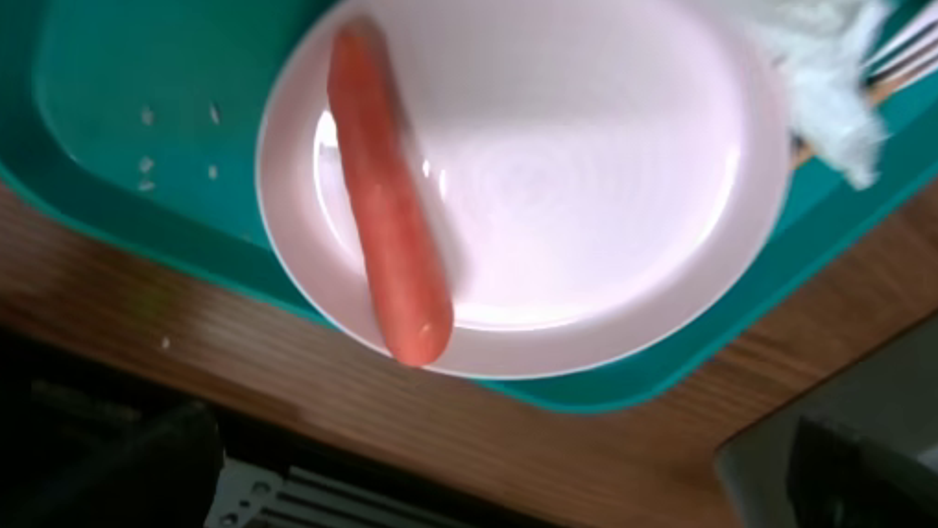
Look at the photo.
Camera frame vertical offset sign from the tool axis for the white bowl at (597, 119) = up
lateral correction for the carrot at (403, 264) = left
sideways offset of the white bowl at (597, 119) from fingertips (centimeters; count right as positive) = 3.3
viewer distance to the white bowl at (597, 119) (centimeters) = 21.6
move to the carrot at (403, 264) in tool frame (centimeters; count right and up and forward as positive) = (-3.6, -3.6, 11.7)
